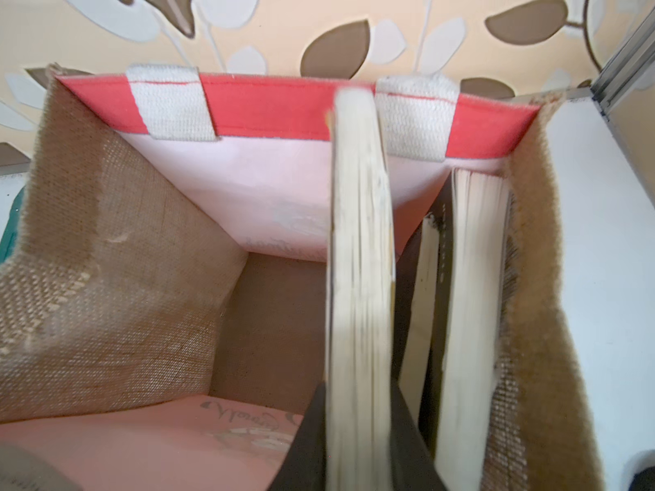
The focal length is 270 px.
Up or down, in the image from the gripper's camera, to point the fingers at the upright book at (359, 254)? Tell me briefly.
Up, in the camera frame.
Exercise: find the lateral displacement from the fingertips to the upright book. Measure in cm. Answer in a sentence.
My estimate is 0.2 centimetres to the right.
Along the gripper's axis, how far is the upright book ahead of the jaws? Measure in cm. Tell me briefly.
0.6 centimetres or so.
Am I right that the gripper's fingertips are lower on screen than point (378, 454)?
No.
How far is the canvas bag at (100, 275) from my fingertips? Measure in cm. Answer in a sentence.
I estimate 15.7 centimetres.
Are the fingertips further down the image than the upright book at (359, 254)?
Yes.
